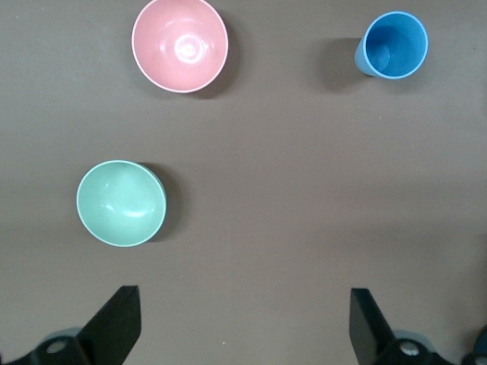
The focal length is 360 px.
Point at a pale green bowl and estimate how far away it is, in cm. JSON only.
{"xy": [120, 196], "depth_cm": 58.3}
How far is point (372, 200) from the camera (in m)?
0.596
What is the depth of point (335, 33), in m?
0.553
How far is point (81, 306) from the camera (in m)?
0.625
